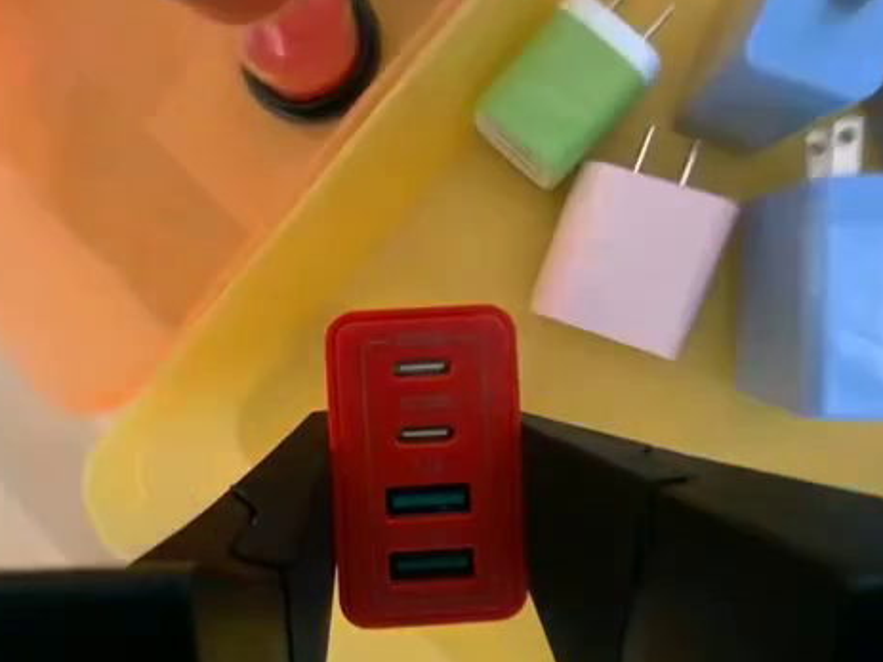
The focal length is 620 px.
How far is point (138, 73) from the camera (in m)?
0.217
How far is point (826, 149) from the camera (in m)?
0.151
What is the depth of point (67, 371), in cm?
23.0
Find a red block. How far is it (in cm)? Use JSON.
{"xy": [426, 462], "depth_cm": 8.9}
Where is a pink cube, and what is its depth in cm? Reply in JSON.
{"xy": [637, 252], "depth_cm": 16.0}
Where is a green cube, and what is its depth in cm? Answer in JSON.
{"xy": [565, 90], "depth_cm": 15.8}
